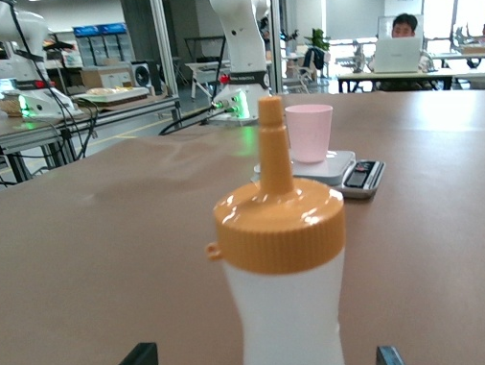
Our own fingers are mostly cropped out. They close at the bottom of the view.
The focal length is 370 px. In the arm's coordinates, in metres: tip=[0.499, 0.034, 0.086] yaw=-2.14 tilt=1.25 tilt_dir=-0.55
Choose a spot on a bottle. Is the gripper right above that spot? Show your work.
Bottle: at (280, 225)
Going straight down, the gripper lands at: (270, 353)
Offset right in the image ≈ 0.010 m
Offset up in the image ≈ -0.005 m (measured in the arm's xy plane; from this camera angle, the point appears above the landing spot)
Image right, in the arm's axes = (cos(yaw), sin(yaw)) = (cos(-2.14), sin(-2.14)) = (-0.539, -0.842)
Image up, in the arm's axes = (-sin(yaw), cos(yaw)) = (0.842, -0.539)
Move = offset right · image right + offset up · image up = 0.010 · (-0.539, -0.842) + (-0.005) · (0.842, -0.539) = (-0.010, -0.006) m
Goal = tip + move = (0.499, 0.034) + (-0.010, -0.006) = (0.489, 0.028) m
Distance to move = √((-0.010)² + (-0.006)²) = 0.012 m
Lined up (within 0.02 m)? 0.012 < 0.02, so yes
